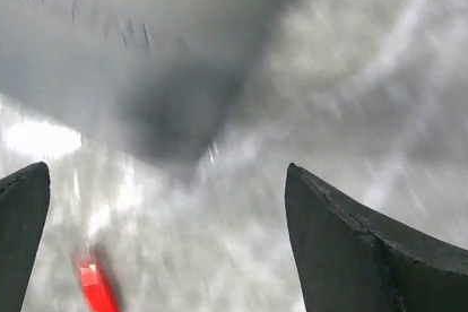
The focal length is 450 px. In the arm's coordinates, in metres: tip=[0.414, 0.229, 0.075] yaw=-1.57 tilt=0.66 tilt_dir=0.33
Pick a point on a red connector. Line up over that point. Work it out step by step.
Red connector: pixel (97, 289)
Going straight down, the gripper lands at: (190, 142)
Error right in the image ≈ -0.053 m
Error up in the image ≈ -0.089 m
Image right, in the arm's axes = (cos(yaw), sin(yaw)) = (cos(-1.57), sin(-1.57)) = (0.001, -1.000)
Image up, in the arm's axes = (-sin(yaw), cos(yaw)) = (1.000, 0.001)
Move = error right × image right + error up × image up = -0.053 × (0.001, -1.000) + (-0.089) × (1.000, 0.001) = (-0.089, 0.053) m
Target = tip + move = (0.414, 0.229) + (-0.089, 0.053) = (0.325, 0.282) m
Distance to move = √((-0.089)² + 0.053²) = 0.104 m
Lined up already (within 0.02 m)? 0.104 ≥ 0.02, so no
